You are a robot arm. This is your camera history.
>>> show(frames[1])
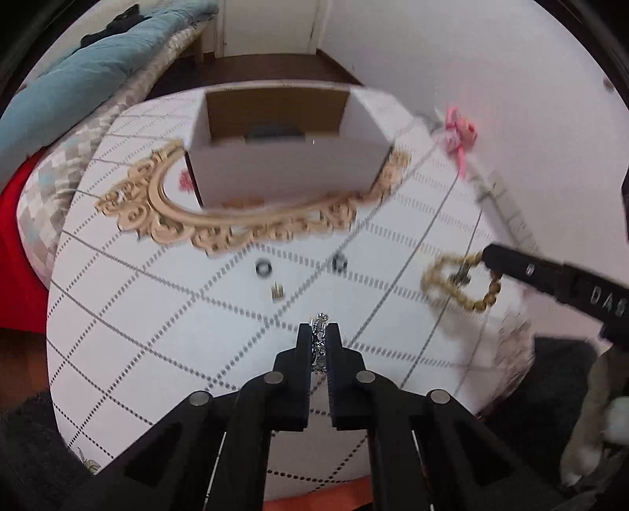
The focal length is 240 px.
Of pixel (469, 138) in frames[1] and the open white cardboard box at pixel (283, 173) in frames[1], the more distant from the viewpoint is pixel (469, 138) in frames[1].
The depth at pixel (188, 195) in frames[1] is 21.0 cm.
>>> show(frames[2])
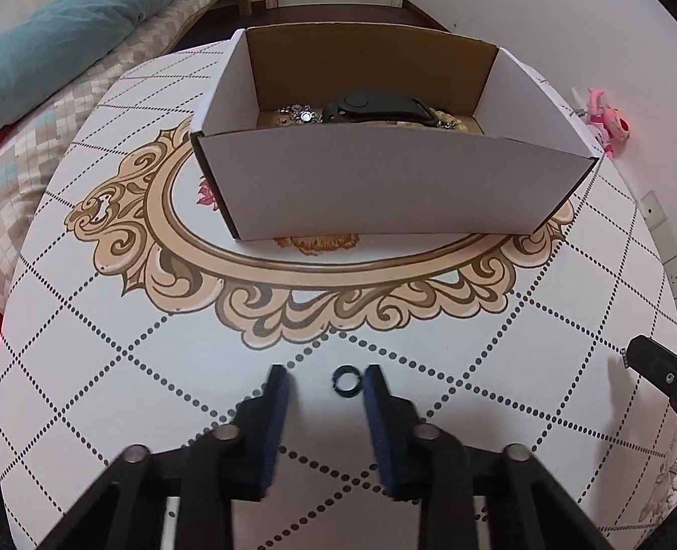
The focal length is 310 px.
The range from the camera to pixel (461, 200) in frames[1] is 28.3 cm.
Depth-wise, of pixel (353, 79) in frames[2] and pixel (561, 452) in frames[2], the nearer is pixel (561, 452) in frames[2].
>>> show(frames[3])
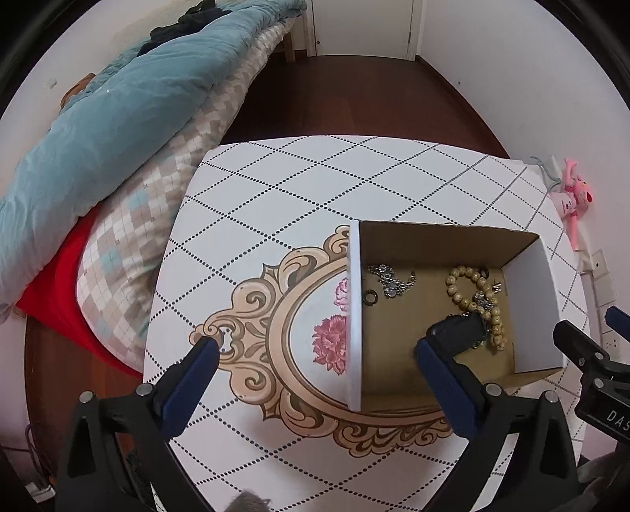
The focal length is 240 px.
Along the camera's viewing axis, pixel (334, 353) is 18.9 cm out.
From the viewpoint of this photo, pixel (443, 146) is 28.2 cm away.
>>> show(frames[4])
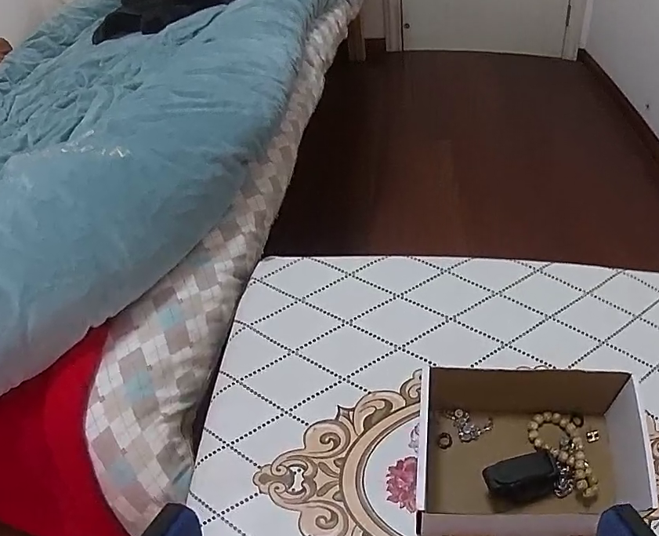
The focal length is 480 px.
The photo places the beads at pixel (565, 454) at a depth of 34.0 cm.
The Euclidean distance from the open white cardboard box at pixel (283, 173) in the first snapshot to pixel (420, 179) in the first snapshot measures 19.0 cm.
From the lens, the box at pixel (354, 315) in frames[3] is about 13.0 cm away.
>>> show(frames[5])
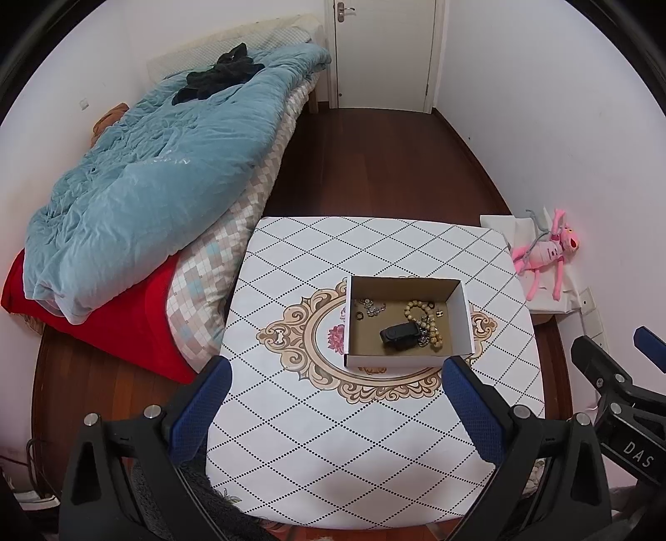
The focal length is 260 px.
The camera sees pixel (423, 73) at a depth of 151.7 cm.
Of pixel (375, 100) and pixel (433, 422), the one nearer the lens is pixel (433, 422).
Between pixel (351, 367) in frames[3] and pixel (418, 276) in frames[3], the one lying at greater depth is pixel (418, 276) in frames[3].
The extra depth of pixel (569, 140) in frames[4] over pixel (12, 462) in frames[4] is 108.4 cm.
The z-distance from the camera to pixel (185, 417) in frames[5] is 6.5 cm.
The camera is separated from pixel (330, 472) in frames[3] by 14.6 cm.
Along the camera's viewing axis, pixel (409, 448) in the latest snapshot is 29.7 cm out.
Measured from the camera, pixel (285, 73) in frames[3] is 129.0 cm away.
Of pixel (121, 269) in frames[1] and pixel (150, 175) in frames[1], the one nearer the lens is pixel (121, 269) in frames[1].
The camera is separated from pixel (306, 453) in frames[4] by 39.6 cm.
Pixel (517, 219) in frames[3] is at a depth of 23.0 cm.
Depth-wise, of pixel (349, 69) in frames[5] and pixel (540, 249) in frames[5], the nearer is pixel (540, 249) in frames[5].
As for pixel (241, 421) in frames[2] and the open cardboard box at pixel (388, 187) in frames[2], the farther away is the open cardboard box at pixel (388, 187) in frames[2].
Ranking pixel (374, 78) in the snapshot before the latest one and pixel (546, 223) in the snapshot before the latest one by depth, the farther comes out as pixel (374, 78) in the snapshot before the latest one.
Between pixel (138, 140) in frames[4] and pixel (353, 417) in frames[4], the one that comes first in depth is pixel (353, 417) in frames[4].
